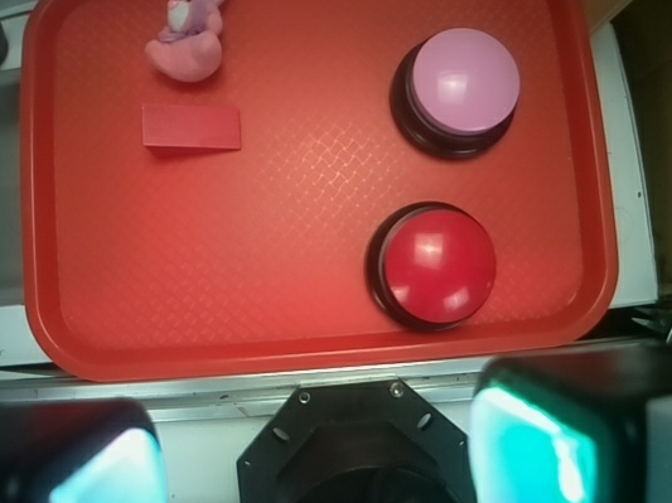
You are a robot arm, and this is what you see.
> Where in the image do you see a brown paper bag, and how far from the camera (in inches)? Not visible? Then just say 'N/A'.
N/A
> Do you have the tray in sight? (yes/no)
Yes
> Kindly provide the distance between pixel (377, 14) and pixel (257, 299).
I get 9.3 inches.
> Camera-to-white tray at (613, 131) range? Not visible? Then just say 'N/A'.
N/A
